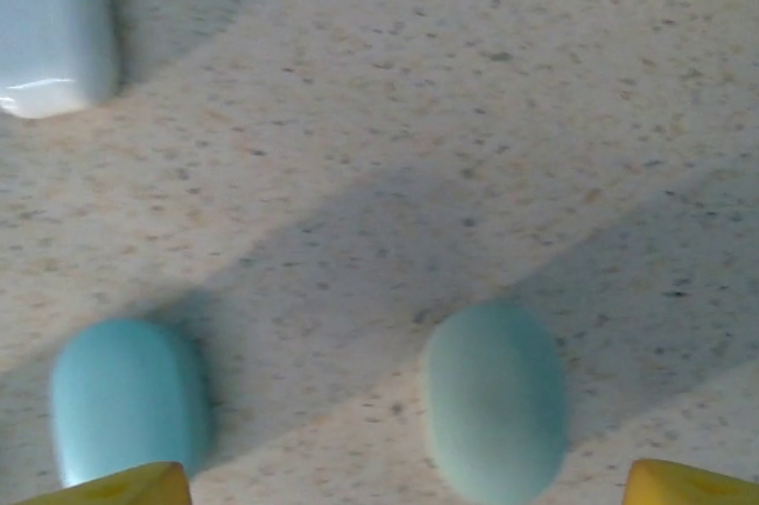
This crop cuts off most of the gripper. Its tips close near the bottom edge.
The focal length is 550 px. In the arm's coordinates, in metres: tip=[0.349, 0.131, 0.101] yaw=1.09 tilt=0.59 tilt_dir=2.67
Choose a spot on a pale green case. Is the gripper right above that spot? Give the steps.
Pale green case: pixel (493, 400)
Going straight down, the gripper lands at: (408, 425)
Offset right in the picture ≈ 0.025 m
Offset up in the picture ≈ 0.011 m
Picture right, in the arm's axes = (cos(yaw), sin(yaw)) = (cos(1.09), sin(1.09)) = (0.462, 0.887)
Picture up, in the arm's axes = (-sin(yaw), cos(yaw)) = (-0.887, 0.462)
Move = offset right × picture right + offset up × picture up = 0.025 × (0.462, 0.887) + 0.011 × (-0.887, 0.462) = (0.002, 0.027) m
New position = tip + move = (0.349, 0.131) + (0.002, 0.027) = (0.351, 0.158) m
Length of the move = √(0.002² + 0.027²) = 0.027 m
Lined up (within 0.02 m)? 0.027 ≥ 0.02, so no
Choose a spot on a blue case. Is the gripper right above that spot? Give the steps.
Blue case: pixel (130, 399)
Going straight down, the gripper lands at: (408, 425)
Offset right in the picture ≈ -0.081 m
Offset up in the picture ≈ 0.012 m
Picture right, in the arm's axes = (cos(yaw), sin(yaw)) = (cos(1.09), sin(1.09)) = (0.462, 0.887)
Picture up, in the arm's axes = (-sin(yaw), cos(yaw)) = (-0.887, 0.462)
Move = offset right × picture right + offset up × picture up = -0.081 × (0.462, 0.887) + 0.012 × (-0.887, 0.462) = (-0.048, -0.066) m
New position = tip + move = (0.349, 0.131) + (-0.048, -0.066) = (0.301, 0.065) m
Length of the move = √((-0.048)² + (-0.066)²) = 0.082 m
Lined up (within 0.02 m)? 0.082 ≥ 0.02, so no
